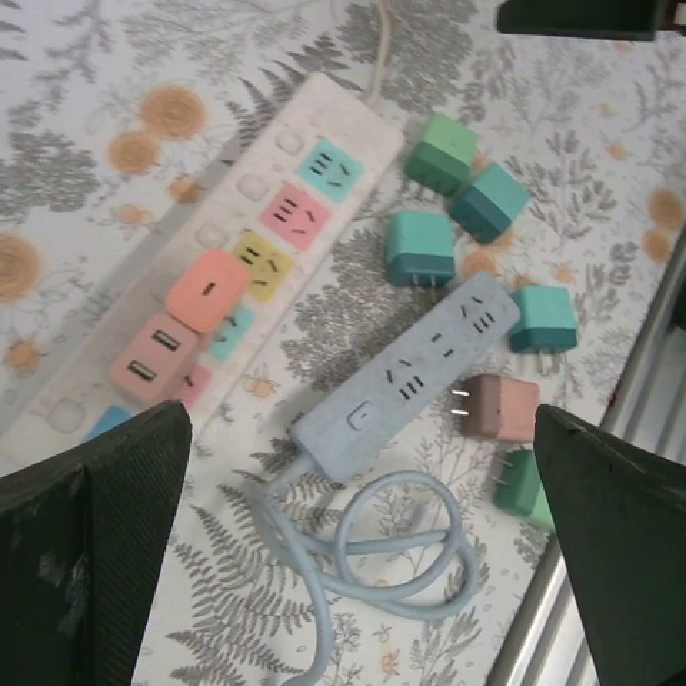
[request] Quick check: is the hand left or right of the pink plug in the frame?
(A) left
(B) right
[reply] (B)
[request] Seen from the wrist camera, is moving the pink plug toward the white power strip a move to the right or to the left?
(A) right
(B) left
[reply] (A)
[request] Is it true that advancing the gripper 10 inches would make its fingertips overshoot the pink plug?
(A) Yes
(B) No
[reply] (A)
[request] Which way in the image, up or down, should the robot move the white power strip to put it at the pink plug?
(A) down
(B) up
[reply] (A)
